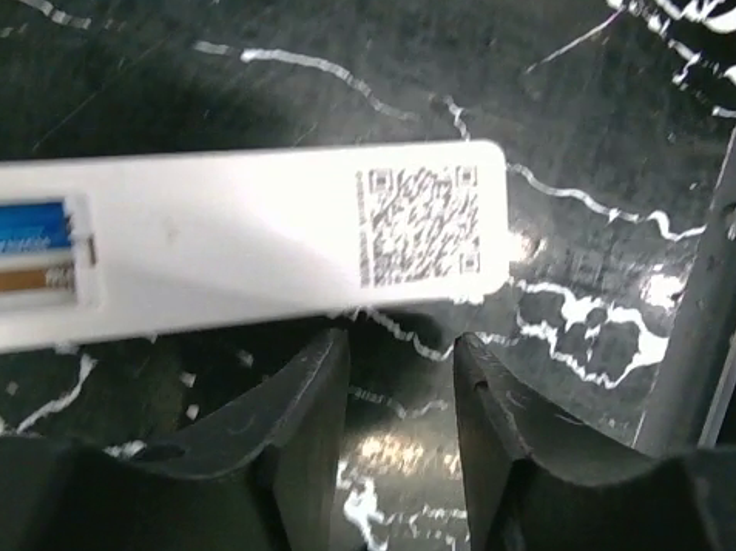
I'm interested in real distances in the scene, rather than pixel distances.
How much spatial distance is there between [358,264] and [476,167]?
1.56 inches

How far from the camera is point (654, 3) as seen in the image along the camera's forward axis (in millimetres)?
159

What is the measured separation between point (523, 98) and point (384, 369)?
80 mm

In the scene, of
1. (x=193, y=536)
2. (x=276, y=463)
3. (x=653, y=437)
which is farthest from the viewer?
(x=653, y=437)

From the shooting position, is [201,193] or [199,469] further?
[201,193]

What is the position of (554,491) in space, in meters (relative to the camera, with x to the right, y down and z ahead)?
(0.019, 0.022, 0.060)

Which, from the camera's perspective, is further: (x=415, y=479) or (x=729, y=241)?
(x=729, y=241)

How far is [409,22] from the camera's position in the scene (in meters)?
0.146

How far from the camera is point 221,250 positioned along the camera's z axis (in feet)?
0.460

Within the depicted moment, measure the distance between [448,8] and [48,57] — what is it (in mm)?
92

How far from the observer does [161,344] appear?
0.480 feet

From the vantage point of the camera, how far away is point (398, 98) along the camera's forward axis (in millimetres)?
149

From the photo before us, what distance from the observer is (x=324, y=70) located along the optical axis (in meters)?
0.144

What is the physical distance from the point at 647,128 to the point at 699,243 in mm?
51

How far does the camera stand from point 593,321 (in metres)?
0.169

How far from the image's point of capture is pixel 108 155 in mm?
138

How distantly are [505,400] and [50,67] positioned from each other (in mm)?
117

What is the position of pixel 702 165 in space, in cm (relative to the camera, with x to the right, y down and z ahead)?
(9.8, -3.2, 16.9)

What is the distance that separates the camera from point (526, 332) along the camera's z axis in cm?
16.6

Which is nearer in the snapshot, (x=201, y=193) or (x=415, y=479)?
(x=201, y=193)

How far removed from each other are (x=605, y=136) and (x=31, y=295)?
0.144 m

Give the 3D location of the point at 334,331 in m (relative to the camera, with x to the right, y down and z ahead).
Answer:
(-0.008, 0.013, 0.144)

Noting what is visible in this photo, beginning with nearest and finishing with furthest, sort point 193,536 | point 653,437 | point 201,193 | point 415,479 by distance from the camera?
1. point 193,536
2. point 201,193
3. point 415,479
4. point 653,437
